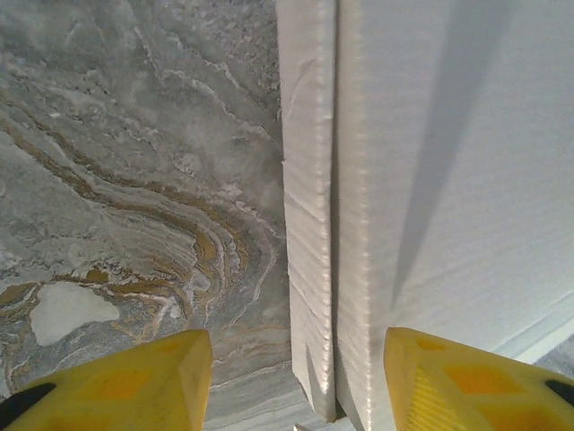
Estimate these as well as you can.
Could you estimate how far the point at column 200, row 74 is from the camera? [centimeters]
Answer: 9.8 centimeters from the camera.
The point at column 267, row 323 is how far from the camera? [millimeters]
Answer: It's 131 millimeters away.
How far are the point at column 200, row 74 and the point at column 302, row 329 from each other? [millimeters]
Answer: My estimate is 88 millimeters.
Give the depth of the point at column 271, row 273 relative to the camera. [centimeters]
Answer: It's 12.6 centimeters away.
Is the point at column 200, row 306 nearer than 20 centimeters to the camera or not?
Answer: yes
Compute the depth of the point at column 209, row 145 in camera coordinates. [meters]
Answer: The point at column 209, row 145 sits about 0.104 meters away.
